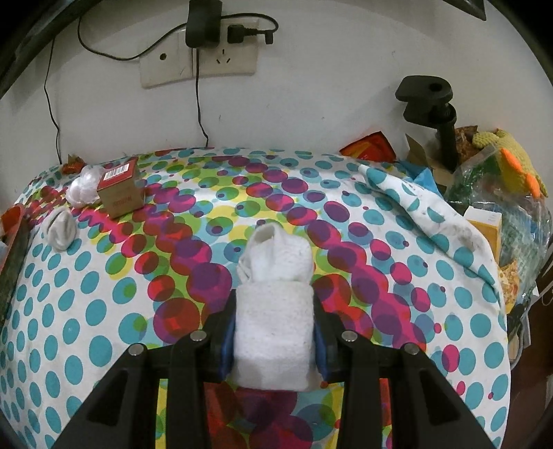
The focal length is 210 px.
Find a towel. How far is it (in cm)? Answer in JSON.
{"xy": [273, 334], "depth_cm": 8.1}
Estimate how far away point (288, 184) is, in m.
0.235
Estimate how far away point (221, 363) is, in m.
0.065
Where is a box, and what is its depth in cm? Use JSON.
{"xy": [121, 186], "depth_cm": 17.0}
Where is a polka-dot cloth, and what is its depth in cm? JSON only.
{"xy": [404, 270], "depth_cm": 15.8}
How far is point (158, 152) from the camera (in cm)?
28.8
